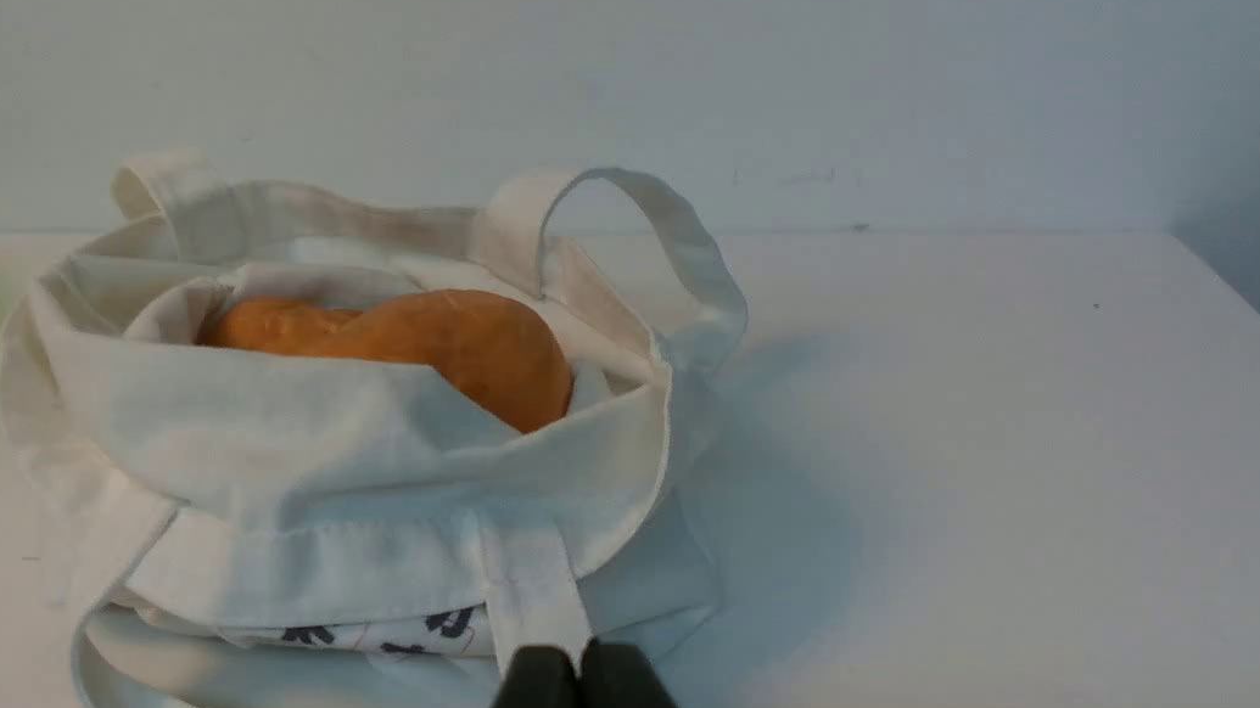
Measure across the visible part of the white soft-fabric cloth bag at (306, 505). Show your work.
Actual size ≈ 20.1 cm
Edge pixels: (42, 494), (689, 522)
Size in the image = √((689 − 42)² + (522 − 494)²) = 648 px
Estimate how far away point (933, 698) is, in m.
0.106
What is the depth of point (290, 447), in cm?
28.8
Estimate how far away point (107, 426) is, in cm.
30.2
